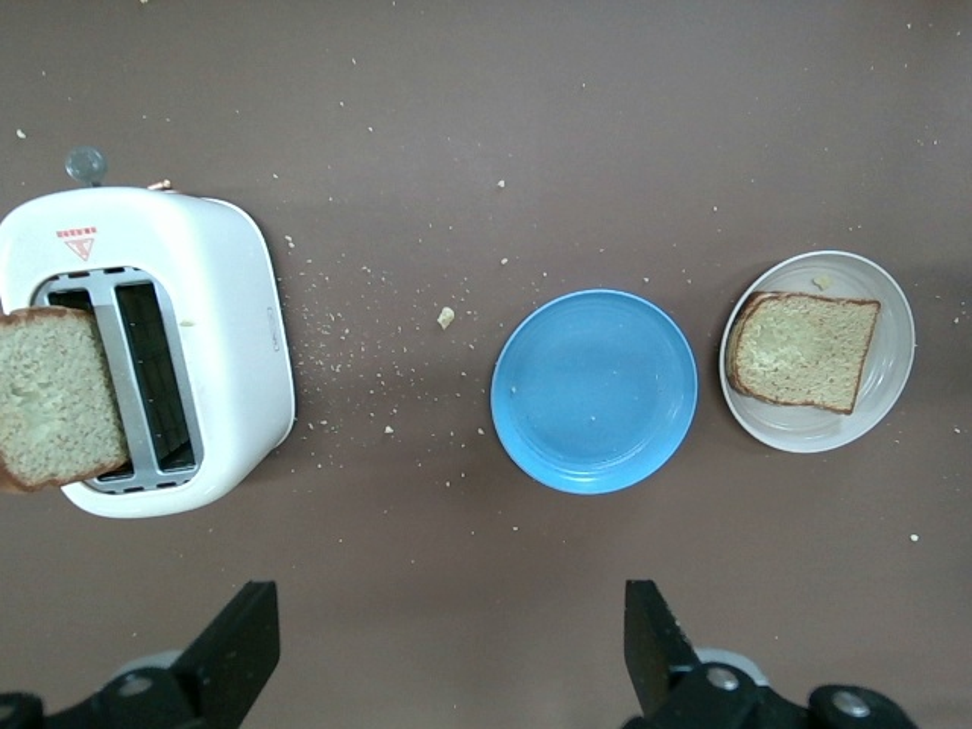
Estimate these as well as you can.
Choose which is longer in real life, the blue plate at column 596, row 380 or the bread slice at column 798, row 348. Return JSON.
=> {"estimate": "blue plate"}
For reaching the toaster, does the blue plate at column 596, row 380 go up or down in the picture? Return JSON.
=> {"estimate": "up"}
I need the toaster at the bread slice. Do I move it left or right in the picture? Return JSON.
=> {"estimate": "right"}
The toaster is fixed in place; which horizontal direction should the blue plate at column 596, row 380 be shifted to reach it? Return JSON.
=> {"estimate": "left"}
In terms of distance from the camera, is the bread slice closer or farther than the toaster? Return JSON.
=> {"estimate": "farther"}
To reach the blue plate at column 596, row 380, which is stationary, would the toaster move closer to the camera or farther from the camera? Return JSON.
=> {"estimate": "farther"}
